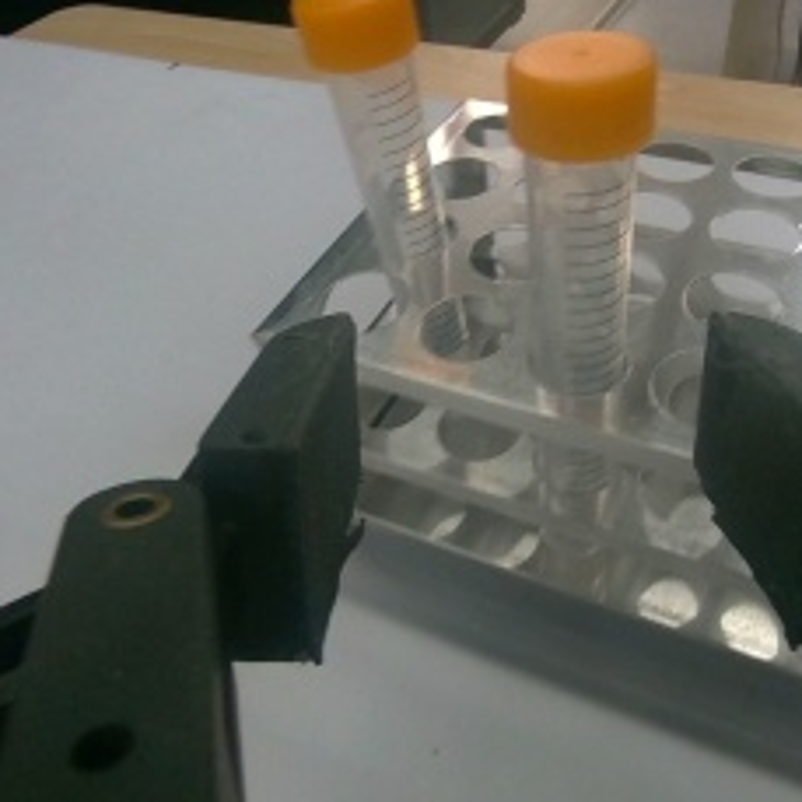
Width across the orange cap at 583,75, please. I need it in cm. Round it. 2
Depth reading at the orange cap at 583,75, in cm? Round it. 10
